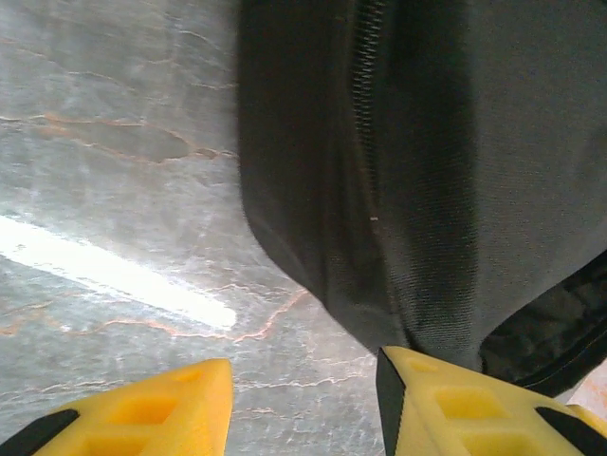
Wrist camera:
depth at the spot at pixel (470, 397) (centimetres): 7.1
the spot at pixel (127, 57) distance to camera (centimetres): 15.8
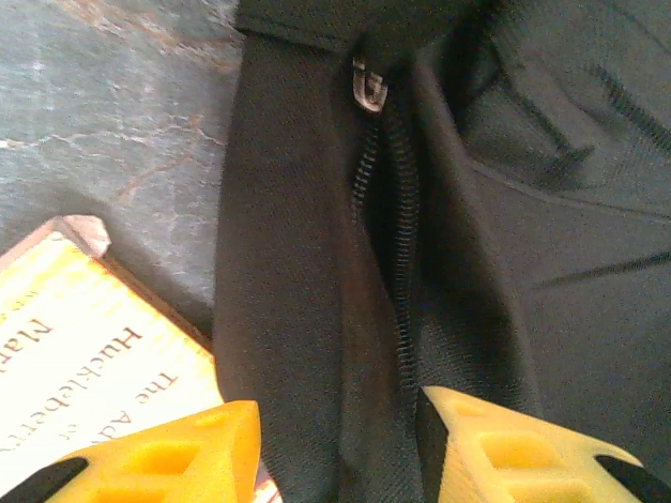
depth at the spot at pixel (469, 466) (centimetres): 6.1
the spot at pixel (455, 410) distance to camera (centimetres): 8.0
